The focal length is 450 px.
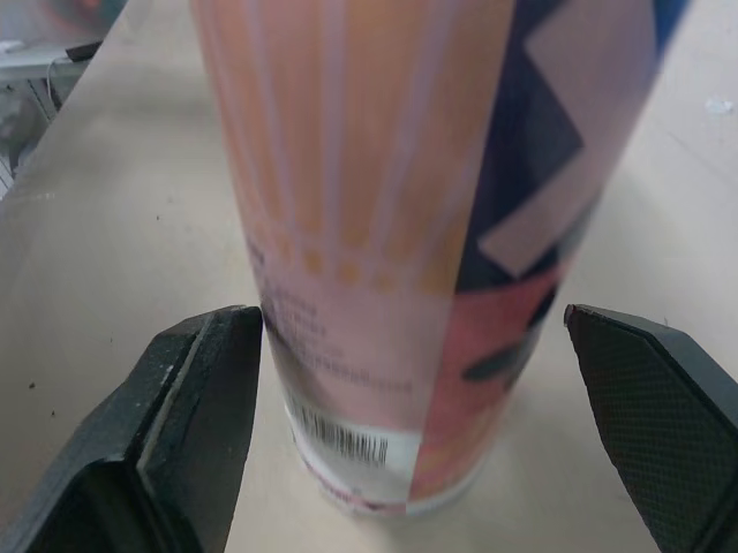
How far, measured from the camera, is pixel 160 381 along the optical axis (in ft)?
0.209

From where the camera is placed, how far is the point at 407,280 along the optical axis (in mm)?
62

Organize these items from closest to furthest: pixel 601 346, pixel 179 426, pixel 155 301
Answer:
pixel 179 426 → pixel 601 346 → pixel 155 301

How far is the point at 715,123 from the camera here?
27.4cm

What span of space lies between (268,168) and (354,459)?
0.063 meters

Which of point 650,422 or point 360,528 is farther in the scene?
point 360,528

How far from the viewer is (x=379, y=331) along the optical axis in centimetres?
6.8

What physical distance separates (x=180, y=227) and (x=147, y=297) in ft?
0.137

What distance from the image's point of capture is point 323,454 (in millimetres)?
101

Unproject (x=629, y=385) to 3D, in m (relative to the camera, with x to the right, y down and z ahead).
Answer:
(0.044, 0.019, 0.078)

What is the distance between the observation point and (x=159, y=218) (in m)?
0.208

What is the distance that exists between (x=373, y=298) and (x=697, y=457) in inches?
1.99

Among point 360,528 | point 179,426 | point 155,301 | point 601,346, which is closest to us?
point 179,426

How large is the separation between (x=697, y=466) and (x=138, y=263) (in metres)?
0.192

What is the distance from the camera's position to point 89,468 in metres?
0.054

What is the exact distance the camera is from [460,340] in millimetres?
71

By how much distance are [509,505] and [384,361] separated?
0.071 metres

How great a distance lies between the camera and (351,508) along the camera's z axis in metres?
0.117

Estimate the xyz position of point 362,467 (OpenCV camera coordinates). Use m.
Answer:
(-0.002, 0.040, 0.096)

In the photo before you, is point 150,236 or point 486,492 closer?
point 486,492

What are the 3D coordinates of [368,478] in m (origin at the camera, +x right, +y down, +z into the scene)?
(-0.001, 0.045, 0.100)

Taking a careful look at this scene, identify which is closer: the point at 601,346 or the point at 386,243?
the point at 386,243
